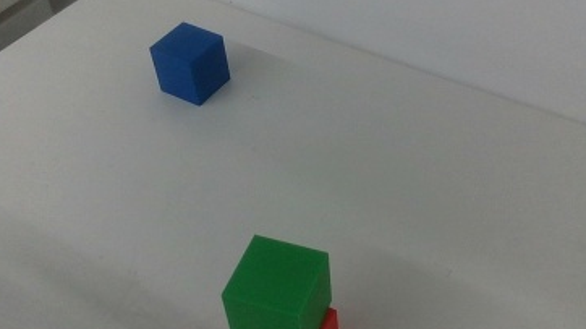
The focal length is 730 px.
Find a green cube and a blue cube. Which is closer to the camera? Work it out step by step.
Green cube: at (279, 286), depth ≈ 42.0 cm
Blue cube: at (188, 52), depth ≈ 68.6 cm
Depths: 42.0 < 68.6
Answer: green cube
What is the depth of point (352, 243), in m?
0.576
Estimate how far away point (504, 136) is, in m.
0.646
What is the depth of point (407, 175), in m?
0.622
